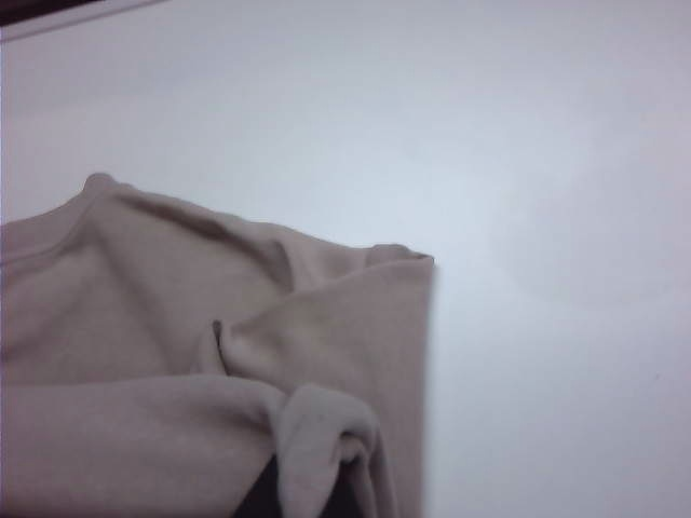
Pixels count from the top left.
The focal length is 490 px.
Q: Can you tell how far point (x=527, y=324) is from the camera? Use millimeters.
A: about 197 millimeters
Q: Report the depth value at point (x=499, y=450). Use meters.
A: about 0.187 meters
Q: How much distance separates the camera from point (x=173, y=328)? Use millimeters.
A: about 261 millimeters
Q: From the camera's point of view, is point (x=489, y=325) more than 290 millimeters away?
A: no
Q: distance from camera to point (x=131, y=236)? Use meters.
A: about 0.282 meters
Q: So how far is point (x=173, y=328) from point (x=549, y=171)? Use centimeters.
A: about 20.0 centimeters
